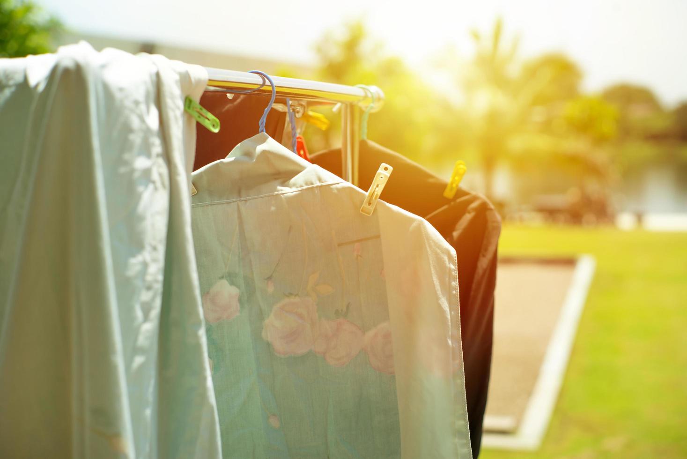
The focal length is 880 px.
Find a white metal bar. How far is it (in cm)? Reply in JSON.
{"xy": [296, 88], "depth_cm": 140.7}
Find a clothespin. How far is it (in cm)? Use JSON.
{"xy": [376, 188], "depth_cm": 134.0}
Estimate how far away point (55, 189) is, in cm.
111.6
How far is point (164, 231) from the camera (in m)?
1.158
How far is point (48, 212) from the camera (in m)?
1.112
